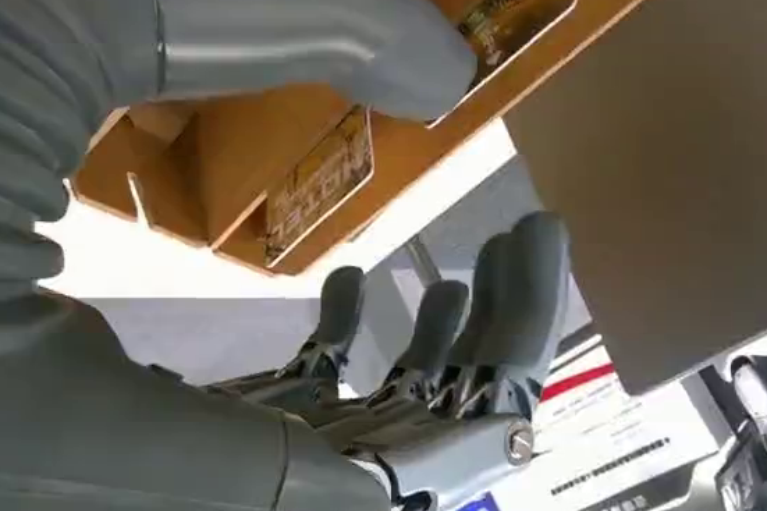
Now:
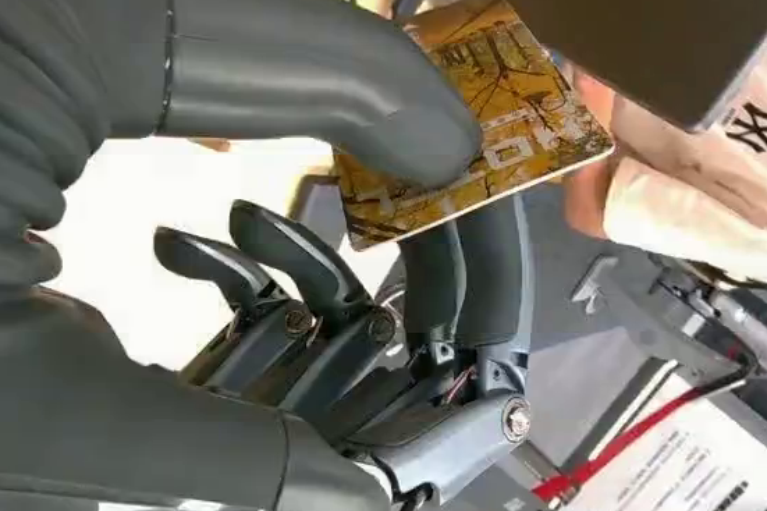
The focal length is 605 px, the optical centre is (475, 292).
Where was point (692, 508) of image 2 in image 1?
[613, 445]
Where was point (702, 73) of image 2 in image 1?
[653, 358]
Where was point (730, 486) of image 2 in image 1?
[653, 438]
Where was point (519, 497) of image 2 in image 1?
hidden
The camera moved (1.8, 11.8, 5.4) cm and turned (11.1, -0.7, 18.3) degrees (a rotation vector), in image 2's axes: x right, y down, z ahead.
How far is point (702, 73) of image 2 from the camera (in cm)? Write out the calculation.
In image 1: (653, 358)
Lens distortion: small
Corrected for the turn = (653, 358) rotated by (-11.1, 0.7, -18.3) degrees = (698, 415)
Shift in y = 415 − 73 = 342 px
Pixels from centre = 415 − 292 = 123 px
Depth = (focal length × move down − pixels from centre × move ahead) ÷ shift = (605 × 11.8 − 123 × 5.4) ÷ 342 = (7139 − 664.2) ÷ 342 = 6474.8 ÷ 342 = 18.9 cm
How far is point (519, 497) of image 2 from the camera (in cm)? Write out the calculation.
In image 1: hidden, so can't triangulate
Estimated depth ≈ 136.0 cm
